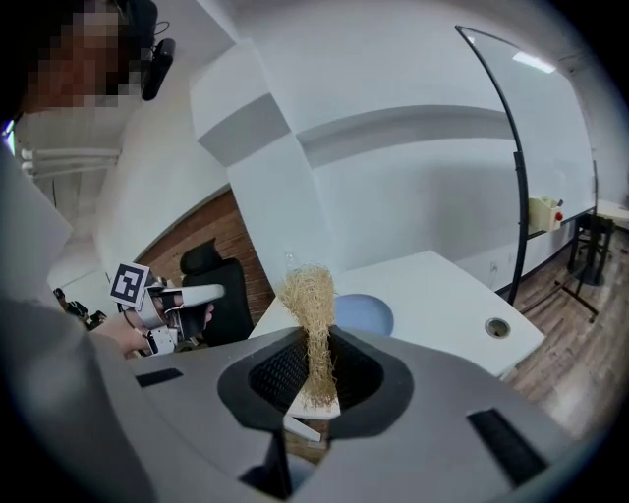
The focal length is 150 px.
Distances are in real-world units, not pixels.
Operator: How far is the point at <314, 245> located from the point at <291, 183>?
Robot: roughly 12.5in
Operator: Which object, the point at <356, 279> or the point at <206, 290>, has more distance to the camera?
Robot: the point at <356, 279>
Operator: What's the camera's distance to the point at <314, 245>?
Robot: roughly 28.7in
Operator: Can you tell how far the point at <243, 128> is from the camera?
Robot: roughly 20.2in
Operator: How far from the point at <356, 279> is the point at <430, 186>?
Robot: roughly 29.2in
Operator: please estimate depth for the point at <358, 272>
Robot: roughly 26.7in
Operator: what is distance of the point at <291, 183> to the camera
Robot: roughly 25.9in
